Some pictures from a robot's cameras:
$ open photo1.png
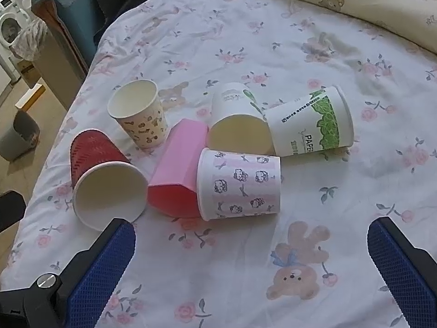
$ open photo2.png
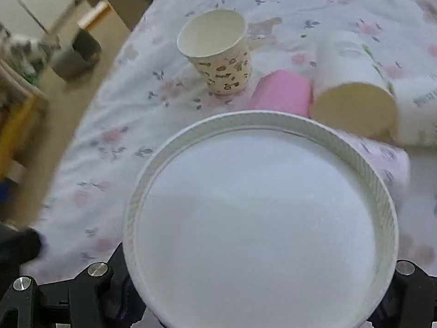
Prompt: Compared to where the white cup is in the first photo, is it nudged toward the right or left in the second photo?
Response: Left

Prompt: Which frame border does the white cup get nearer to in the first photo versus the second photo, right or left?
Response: Right

